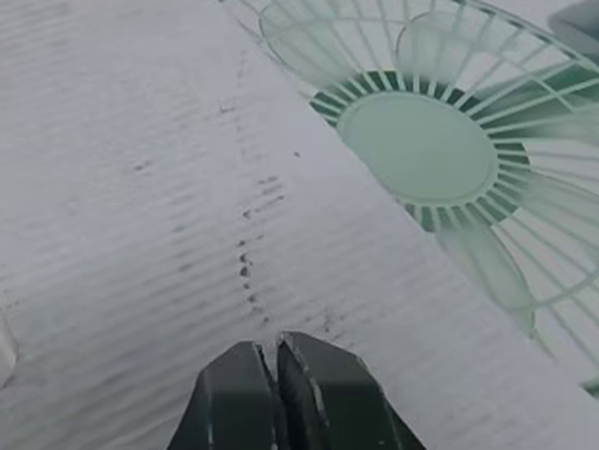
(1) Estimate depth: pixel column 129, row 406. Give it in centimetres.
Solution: 10.0 cm
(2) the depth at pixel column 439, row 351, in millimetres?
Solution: 118 mm
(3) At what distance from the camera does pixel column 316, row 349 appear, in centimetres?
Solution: 9.4 cm
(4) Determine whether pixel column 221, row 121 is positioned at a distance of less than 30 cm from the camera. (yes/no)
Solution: yes
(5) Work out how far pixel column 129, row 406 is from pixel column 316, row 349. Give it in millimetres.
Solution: 28 mm
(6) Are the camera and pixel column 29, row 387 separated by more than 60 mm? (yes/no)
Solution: yes
